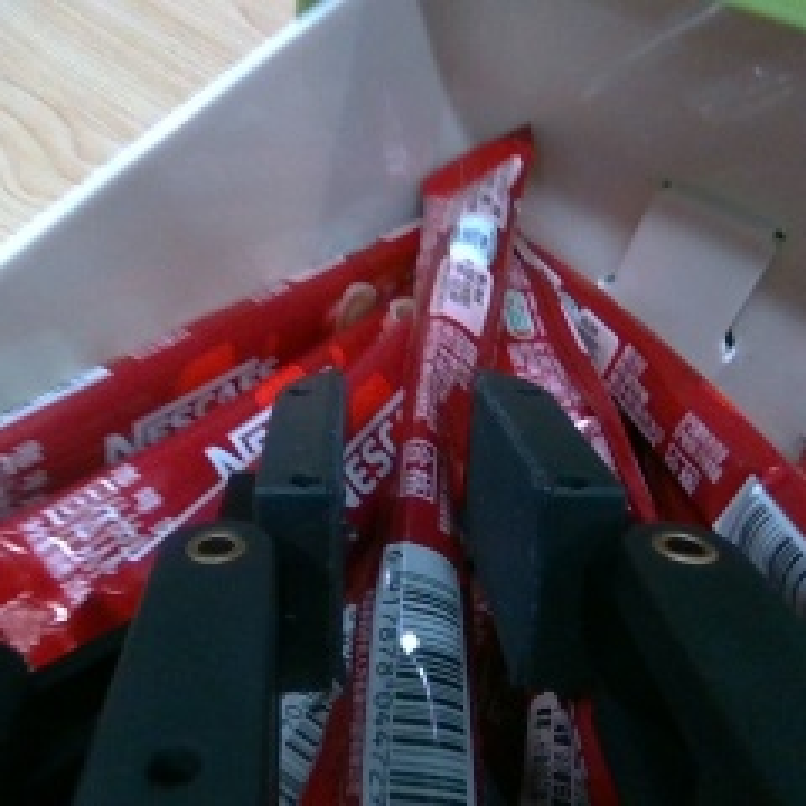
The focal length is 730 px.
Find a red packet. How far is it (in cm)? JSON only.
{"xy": [136, 401], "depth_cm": 11.9}
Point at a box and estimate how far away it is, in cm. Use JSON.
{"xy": [794, 193], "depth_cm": 13.0}
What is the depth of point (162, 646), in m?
0.058
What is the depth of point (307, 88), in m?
0.127
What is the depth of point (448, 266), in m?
0.117
